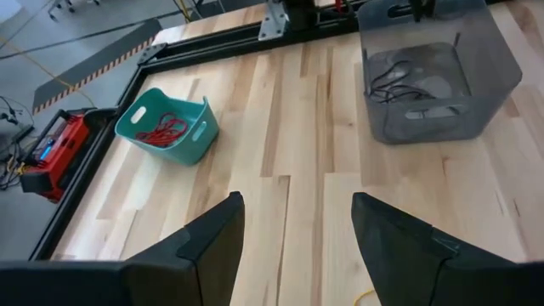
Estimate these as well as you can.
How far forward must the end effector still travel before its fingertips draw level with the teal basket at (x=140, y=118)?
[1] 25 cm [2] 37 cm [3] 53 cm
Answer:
2
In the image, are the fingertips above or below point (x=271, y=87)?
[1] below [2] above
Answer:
1
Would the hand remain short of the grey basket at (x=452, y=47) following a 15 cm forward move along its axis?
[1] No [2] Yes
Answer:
2
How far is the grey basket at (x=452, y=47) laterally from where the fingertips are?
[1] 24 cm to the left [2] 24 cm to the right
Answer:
2
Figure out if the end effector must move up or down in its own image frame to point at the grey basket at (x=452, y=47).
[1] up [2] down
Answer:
1
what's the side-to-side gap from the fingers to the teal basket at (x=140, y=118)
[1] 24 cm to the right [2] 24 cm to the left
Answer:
2
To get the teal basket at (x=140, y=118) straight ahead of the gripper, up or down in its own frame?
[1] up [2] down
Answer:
2
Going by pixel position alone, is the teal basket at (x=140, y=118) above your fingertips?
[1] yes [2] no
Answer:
1
